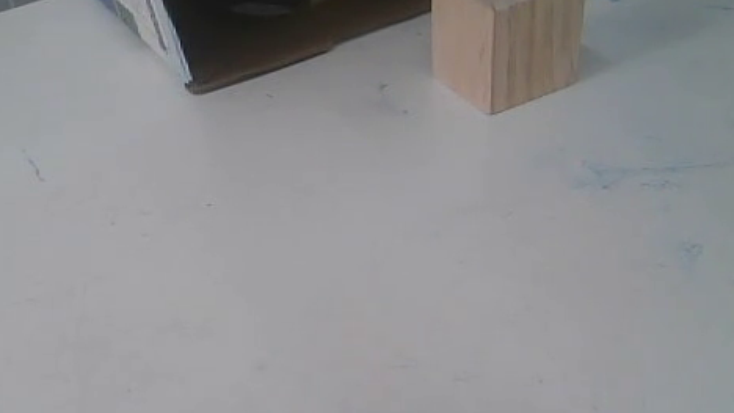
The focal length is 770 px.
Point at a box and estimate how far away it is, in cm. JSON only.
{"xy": [225, 25], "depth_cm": 56.4}
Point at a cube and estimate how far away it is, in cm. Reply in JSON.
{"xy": [507, 25], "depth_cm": 41.5}
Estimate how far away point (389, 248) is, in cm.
36.7
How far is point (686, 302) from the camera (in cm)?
32.0
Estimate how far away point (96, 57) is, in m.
0.564
